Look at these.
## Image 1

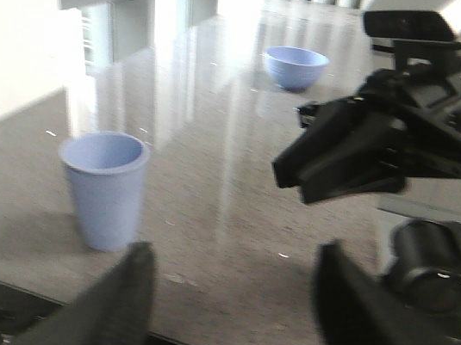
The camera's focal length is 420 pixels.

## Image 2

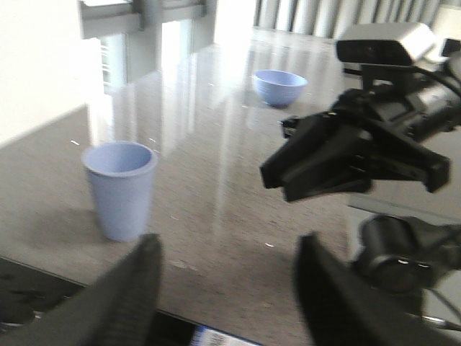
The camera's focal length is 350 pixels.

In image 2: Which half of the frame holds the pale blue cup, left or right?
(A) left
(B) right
A
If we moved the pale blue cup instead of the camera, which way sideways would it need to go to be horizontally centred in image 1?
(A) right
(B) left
A
